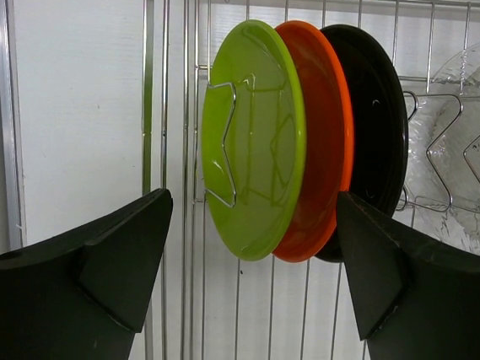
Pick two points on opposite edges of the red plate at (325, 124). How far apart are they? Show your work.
True size ≈ 12.1 cm
Edges: (313, 255), (315, 28)
Size in pixels = √((315 − 313)² + (255 − 28)²) = 227 px
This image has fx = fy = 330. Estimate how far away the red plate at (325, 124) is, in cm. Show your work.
Distance = focal length × true size / size in pixels = 330 × 12.1 / 227 = 17.6 cm
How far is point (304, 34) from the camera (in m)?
0.18
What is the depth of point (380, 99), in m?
0.17
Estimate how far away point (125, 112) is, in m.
0.28
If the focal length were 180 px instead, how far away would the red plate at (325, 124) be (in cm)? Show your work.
Distance = focal length × true size / size in pixels = 180 × 12.1 / 227 = 9.6 cm
